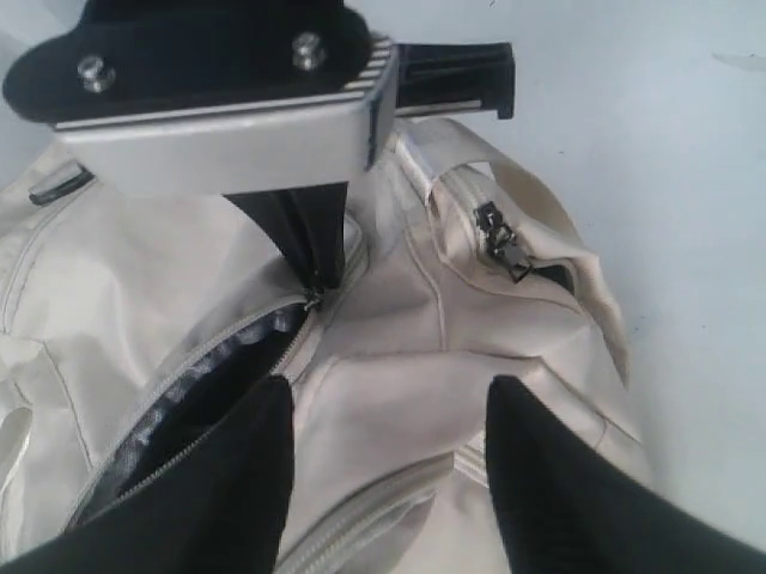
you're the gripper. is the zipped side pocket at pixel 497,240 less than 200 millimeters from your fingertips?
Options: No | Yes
Yes
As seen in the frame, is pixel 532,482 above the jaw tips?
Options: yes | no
no
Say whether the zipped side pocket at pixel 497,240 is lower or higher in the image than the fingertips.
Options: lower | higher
higher
